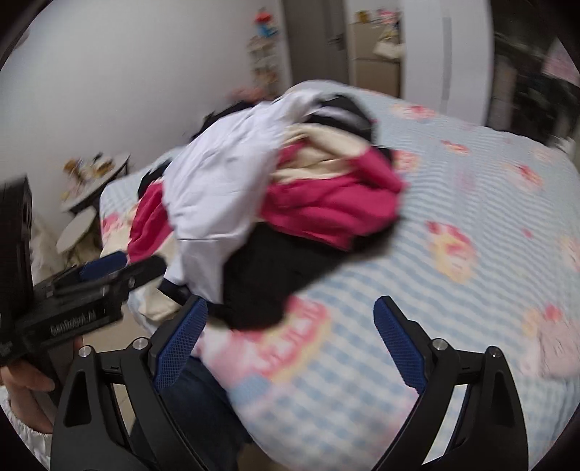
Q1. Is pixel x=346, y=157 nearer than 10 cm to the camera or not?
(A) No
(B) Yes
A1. A

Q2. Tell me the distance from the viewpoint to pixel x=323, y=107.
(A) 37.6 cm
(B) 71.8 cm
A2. A

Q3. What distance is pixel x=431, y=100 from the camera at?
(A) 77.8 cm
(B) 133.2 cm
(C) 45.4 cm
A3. B

